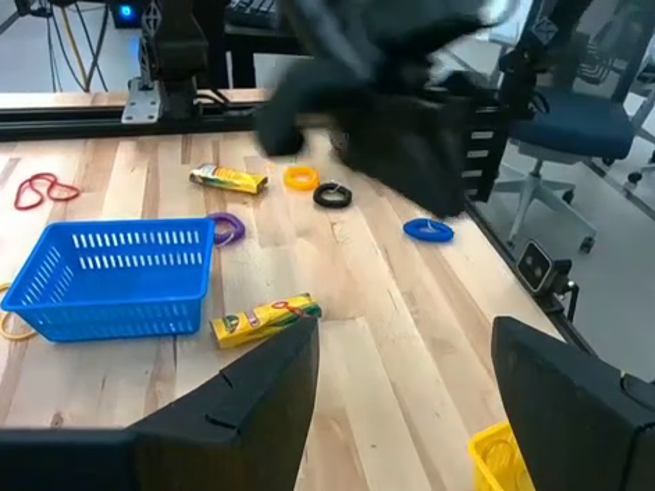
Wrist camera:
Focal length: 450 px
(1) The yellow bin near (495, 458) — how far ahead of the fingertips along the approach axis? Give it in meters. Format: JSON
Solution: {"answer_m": 0.140}
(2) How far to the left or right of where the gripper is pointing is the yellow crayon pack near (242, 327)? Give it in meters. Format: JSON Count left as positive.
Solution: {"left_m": 0.121}
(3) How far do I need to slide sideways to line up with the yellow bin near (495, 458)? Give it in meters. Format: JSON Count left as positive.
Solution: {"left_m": -0.075}
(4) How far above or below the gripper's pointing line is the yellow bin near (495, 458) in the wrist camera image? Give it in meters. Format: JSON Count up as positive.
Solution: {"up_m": -0.176}
